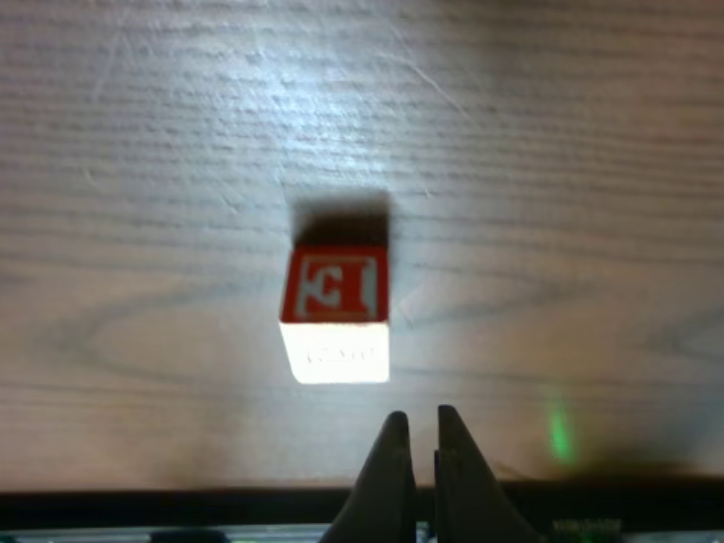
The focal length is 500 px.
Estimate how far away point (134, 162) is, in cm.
12.9
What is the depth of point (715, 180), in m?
0.140
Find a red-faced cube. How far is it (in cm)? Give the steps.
Position in the image: (337, 285)
Endpoints: (334, 247), (334, 382)
Span in pixels = 382 - 247 = 135 px
True span ≈ 4.2 cm
Depth = focal length * true span / span in pixels = 500 * 4.2 / 135 = 15.6 cm
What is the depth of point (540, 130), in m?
0.126
